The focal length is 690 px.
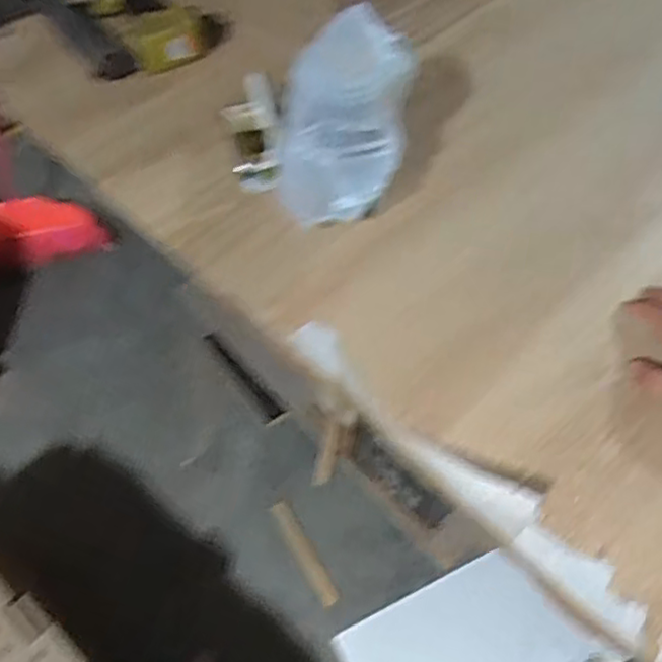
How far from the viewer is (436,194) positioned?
80.7 cm

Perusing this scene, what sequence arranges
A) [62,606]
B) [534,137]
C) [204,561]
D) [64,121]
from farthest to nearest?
1. [204,561]
2. [62,606]
3. [64,121]
4. [534,137]

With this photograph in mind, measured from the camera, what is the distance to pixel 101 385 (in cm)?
171.3

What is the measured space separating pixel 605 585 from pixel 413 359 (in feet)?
0.877

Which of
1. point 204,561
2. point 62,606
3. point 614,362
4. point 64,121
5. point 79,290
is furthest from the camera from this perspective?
point 79,290

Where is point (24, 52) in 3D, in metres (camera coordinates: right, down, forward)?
(-0.415, -0.379, 0.961)

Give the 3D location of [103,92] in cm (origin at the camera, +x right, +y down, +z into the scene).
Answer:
(-30.7, -32.2, 95.3)

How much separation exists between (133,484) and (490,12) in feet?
3.469

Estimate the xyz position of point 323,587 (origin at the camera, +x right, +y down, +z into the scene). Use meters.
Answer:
(-0.013, 0.495, 1.339)

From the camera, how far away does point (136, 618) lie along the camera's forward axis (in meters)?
1.246

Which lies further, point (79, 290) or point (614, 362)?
point (79, 290)

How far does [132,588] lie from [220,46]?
3.084 ft

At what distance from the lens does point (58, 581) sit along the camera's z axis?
48.68 inches

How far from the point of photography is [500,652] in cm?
125.4

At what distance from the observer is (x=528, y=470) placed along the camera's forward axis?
612 mm

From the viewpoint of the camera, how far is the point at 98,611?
1228 millimetres

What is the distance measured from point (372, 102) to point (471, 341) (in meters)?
0.258

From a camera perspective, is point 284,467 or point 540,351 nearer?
point 540,351

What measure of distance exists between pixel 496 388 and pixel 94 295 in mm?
1270

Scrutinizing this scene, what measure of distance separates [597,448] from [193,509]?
0.965 meters

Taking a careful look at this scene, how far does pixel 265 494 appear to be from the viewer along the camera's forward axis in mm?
1412

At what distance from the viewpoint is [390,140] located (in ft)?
2.311
